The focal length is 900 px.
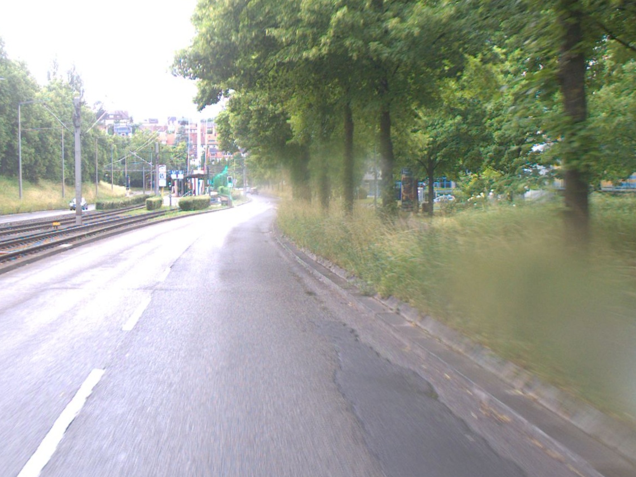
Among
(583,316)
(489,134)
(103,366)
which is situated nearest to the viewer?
(583,316)

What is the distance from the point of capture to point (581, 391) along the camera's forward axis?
21.0 feet

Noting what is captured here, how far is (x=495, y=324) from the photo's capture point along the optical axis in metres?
8.69

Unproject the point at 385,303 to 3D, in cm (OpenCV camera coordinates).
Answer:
(96, 89, 1318)

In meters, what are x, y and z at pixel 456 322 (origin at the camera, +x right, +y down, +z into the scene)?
(1.49, 0.86, 9.98)

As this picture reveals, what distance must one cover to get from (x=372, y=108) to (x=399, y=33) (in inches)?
59.3

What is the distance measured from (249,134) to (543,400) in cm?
3659

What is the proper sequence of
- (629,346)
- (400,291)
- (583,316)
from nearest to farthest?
(629,346), (583,316), (400,291)

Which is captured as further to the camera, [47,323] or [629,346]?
[47,323]

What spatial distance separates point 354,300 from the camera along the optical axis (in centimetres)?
1405

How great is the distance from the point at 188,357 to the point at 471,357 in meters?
2.71

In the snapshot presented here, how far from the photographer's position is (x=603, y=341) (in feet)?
23.1

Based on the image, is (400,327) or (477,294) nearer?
(477,294)

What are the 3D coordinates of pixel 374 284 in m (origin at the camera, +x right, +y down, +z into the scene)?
(0.89, 0.69, 14.40)

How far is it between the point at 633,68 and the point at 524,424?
2585 cm

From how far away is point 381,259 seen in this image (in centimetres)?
1428

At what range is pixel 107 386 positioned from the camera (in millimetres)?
7360

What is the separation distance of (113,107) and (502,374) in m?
45.3

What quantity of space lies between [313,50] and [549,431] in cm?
1169

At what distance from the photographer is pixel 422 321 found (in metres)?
10.9

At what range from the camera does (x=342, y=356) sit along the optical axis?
30.5 ft

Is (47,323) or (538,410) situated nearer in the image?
(538,410)

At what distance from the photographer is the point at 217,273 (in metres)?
19.0
